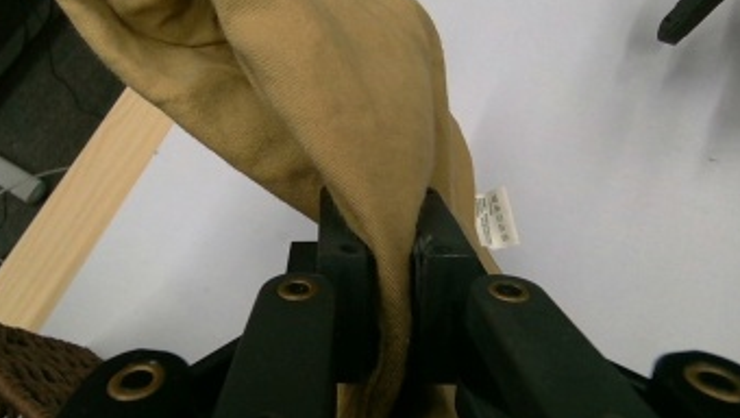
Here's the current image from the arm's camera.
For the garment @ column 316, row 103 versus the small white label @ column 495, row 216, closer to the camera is the garment.
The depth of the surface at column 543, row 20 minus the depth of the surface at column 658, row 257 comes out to 8.3 centimeters.
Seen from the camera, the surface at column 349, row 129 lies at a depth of 9.0 centimeters.
